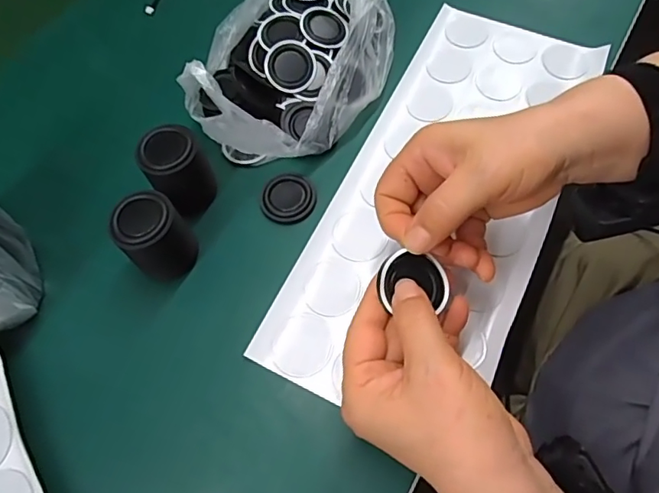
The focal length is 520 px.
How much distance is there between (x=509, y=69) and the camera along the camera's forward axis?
1.322ft

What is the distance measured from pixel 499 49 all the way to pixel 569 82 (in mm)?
60

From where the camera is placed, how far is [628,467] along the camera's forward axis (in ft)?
1.064

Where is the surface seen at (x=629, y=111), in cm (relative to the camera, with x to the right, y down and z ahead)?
(15.8, -7.1, 26.6)

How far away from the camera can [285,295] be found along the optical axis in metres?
0.340

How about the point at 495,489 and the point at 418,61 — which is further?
the point at 418,61

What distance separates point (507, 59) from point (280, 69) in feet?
0.598

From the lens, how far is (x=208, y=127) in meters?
0.353

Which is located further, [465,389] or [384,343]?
[384,343]

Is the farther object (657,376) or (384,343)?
(657,376)

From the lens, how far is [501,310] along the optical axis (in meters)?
0.325

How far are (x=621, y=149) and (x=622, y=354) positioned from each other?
0.548 ft

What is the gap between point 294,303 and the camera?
1.108ft

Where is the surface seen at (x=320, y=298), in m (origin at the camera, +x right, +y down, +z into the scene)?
(-0.005, 0.033, 0.339)

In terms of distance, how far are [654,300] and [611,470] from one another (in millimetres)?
144

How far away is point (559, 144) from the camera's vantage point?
264mm

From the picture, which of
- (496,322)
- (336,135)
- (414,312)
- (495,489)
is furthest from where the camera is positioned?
(336,135)

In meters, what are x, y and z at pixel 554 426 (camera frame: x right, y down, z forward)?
(0.160, 0.127, 0.375)

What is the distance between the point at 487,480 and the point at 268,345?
151 millimetres

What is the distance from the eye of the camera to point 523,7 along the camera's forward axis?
455 mm

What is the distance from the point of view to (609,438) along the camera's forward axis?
0.340m

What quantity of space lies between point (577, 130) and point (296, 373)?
8.26 inches

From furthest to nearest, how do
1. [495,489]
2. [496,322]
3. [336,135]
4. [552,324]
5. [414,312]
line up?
[552,324] → [336,135] → [496,322] → [414,312] → [495,489]
